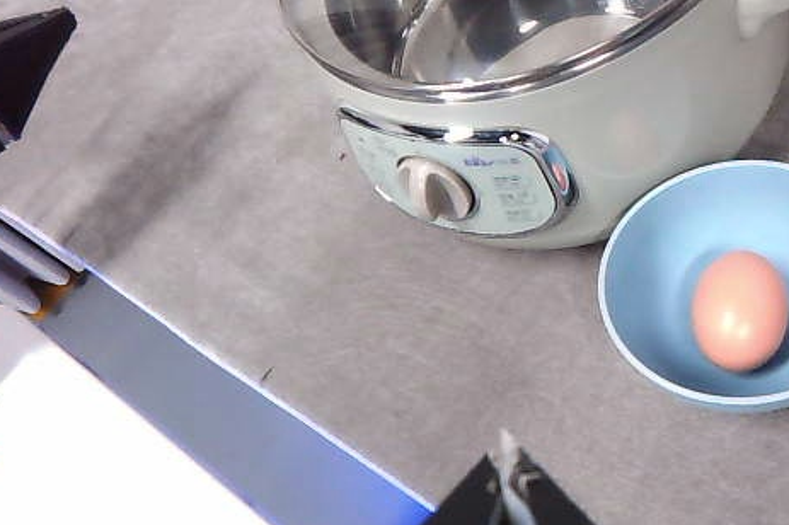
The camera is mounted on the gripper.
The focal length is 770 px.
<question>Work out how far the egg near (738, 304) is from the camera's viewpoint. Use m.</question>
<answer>0.341 metres</answer>
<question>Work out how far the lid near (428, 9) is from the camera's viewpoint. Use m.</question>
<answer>0.449 metres</answer>
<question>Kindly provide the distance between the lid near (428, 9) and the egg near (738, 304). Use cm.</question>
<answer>25.3 centimetres</answer>
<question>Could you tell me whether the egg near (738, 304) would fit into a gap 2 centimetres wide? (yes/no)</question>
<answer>no</answer>
